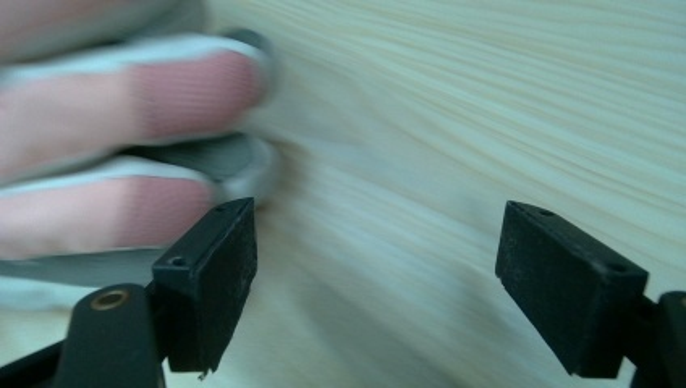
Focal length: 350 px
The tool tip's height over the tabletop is 1.8 cm.
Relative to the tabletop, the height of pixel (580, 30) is 0.0 cm.
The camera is 12.0 cm above the tabletop.
